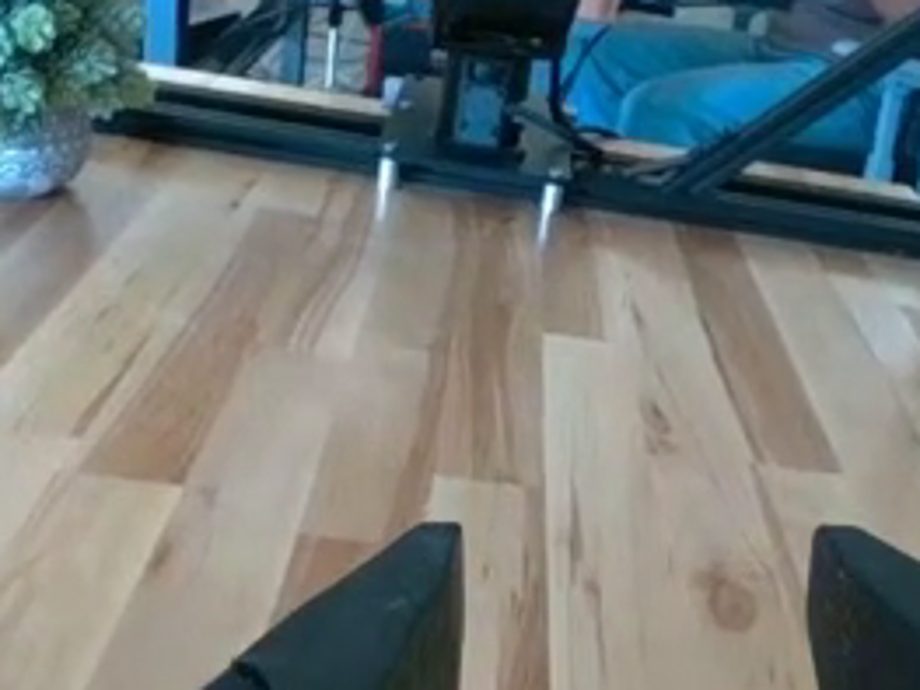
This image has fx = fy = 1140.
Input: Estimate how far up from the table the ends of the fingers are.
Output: The tips are 7.0 inches up.
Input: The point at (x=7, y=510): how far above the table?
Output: Its height is 0.0 inches.
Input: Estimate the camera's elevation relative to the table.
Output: It's 9.6 inches up.
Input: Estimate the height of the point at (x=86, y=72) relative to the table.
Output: Its height is 3.2 inches.
